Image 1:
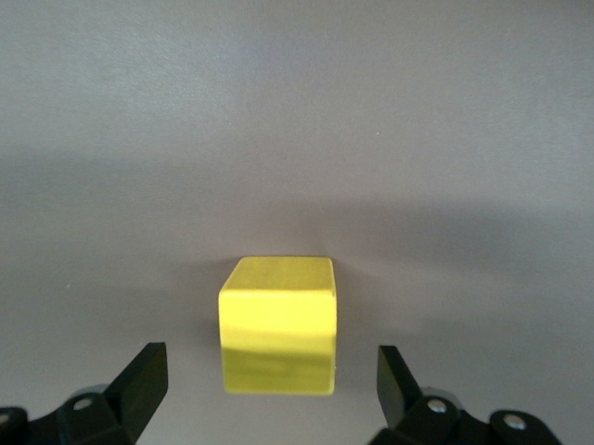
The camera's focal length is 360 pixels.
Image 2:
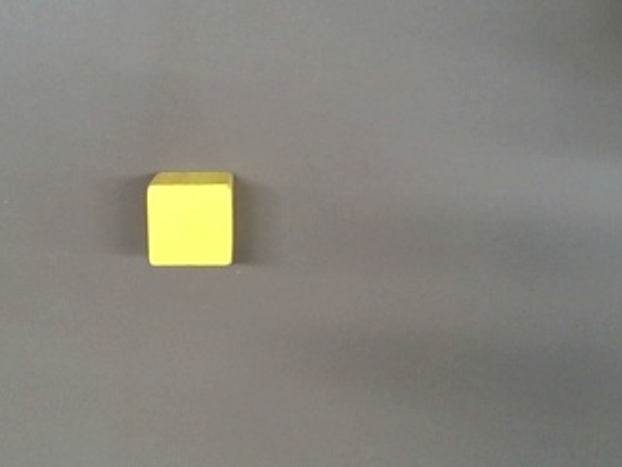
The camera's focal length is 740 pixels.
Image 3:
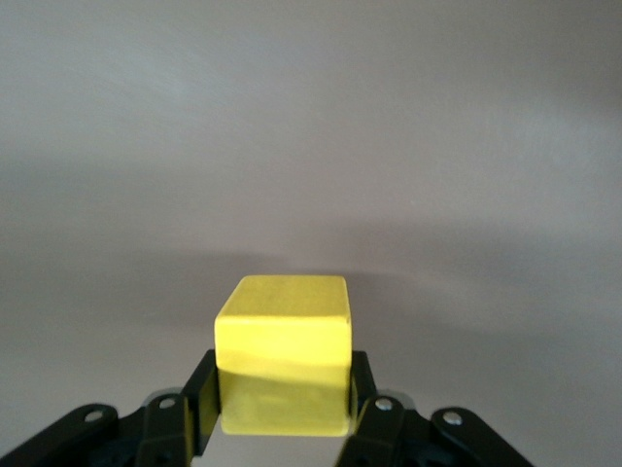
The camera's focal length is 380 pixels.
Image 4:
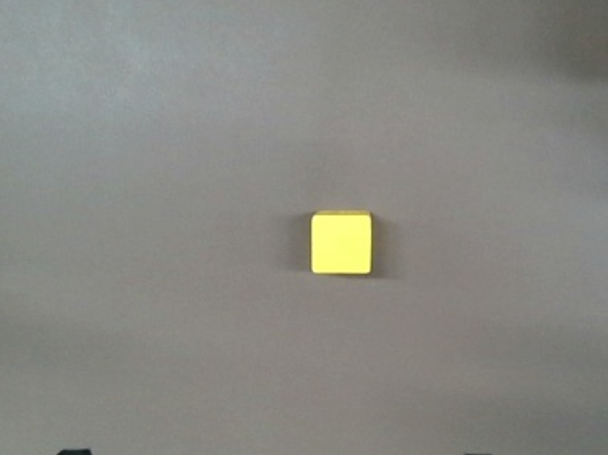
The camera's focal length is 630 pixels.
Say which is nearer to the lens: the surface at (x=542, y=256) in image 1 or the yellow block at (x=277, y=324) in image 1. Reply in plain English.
The yellow block at (x=277, y=324) in image 1 is closer.
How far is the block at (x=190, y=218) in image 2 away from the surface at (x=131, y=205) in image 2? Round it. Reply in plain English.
Just about 0.07 meters.
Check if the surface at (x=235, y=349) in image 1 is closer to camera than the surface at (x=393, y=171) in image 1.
yep
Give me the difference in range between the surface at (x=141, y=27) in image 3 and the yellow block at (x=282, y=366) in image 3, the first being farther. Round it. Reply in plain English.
The gap is 0.08 meters.
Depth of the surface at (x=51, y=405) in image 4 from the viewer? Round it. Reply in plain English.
0.63 meters from the camera.
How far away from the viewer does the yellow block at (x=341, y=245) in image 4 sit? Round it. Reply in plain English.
Roughly 0.53 meters.
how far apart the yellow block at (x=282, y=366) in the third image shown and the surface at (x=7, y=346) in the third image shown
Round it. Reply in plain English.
Estimated: 0.25 meters.
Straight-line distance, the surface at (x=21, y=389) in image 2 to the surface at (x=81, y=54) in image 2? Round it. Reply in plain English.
Close to 0.24 meters.
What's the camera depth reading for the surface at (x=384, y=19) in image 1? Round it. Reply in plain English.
The depth is 0.17 meters.
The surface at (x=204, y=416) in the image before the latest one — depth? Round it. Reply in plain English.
That's 0.13 meters.
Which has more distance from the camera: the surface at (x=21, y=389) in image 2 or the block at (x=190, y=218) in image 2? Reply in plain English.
That's the surface at (x=21, y=389) in image 2.
